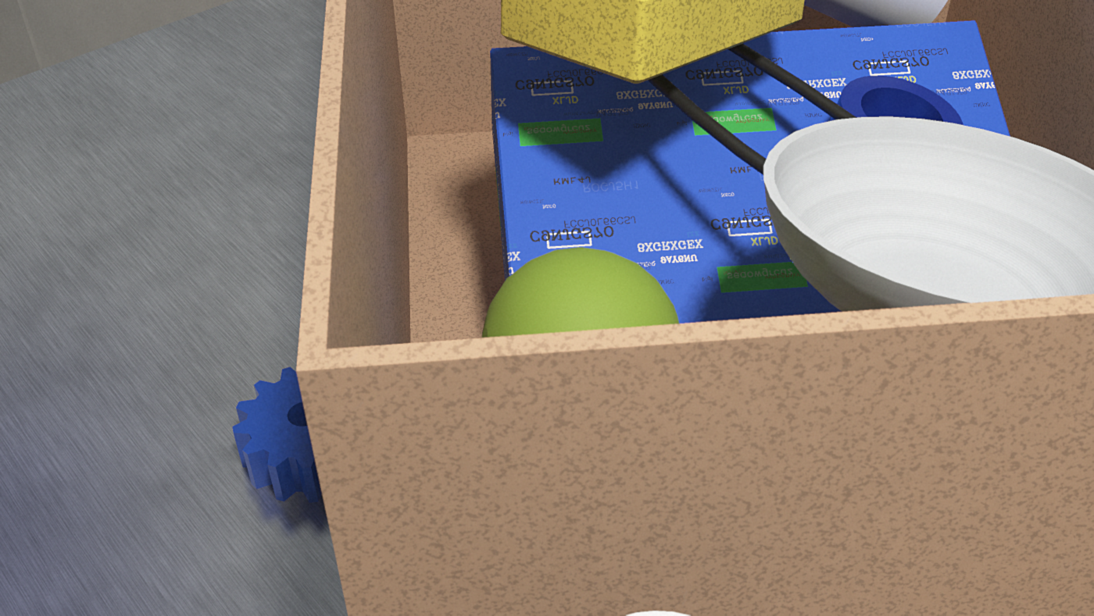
Does the camera see the bowl at pixel (929, 214) at a greater distance than point (459, 574)? Reply YES or NO.
=> YES
Does the camera see point (506, 287) at a greater distance than point (256, 48)? Reply YES or NO.
=> NO
Does the camera see point (883, 556) at a greater distance than point (282, 211)? Reply YES or NO.
=> NO
Does the camera see point (852, 611) at a greater distance than point (947, 14)? Reply YES or NO.
=> NO
How long would a straight line from point (506, 287) to the bowl at pixel (929, 214) be (inches)?
=> 5.8 inches
